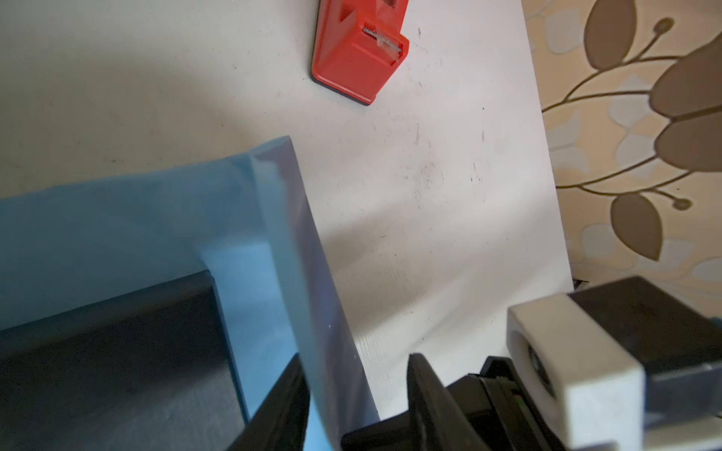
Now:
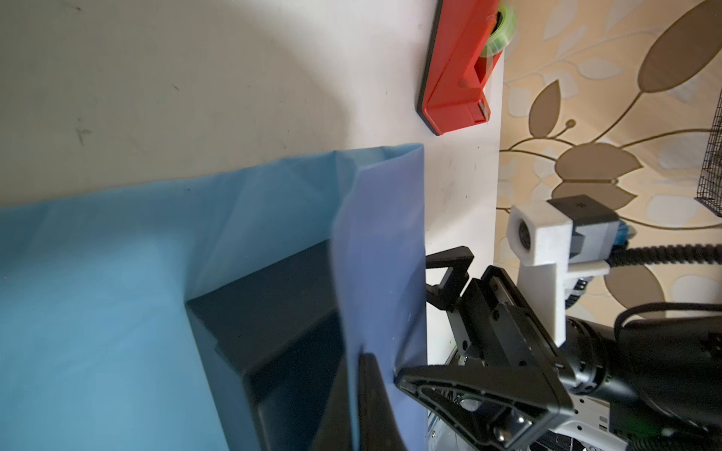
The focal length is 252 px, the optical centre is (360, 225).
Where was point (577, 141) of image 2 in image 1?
[684, 50]
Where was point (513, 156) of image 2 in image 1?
[573, 108]
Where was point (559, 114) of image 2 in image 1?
[637, 20]
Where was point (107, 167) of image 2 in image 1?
out of view
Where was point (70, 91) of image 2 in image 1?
out of view
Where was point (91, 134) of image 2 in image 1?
out of view
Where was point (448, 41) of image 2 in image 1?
out of view
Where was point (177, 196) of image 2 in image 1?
out of view
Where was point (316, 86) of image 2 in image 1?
[66, 81]
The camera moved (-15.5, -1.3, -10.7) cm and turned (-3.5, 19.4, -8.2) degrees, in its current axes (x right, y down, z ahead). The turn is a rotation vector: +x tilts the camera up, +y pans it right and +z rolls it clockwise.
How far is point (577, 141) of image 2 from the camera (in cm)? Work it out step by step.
Match in image 1: (684, 50)
Lens distortion: small, but non-square pixels can throw off triangulation
Depth: about 55.3 cm
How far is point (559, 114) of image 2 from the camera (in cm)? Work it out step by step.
Match in image 1: (637, 20)
Lens distortion: small, but non-square pixels can throw off triangulation
Depth: about 56.0 cm
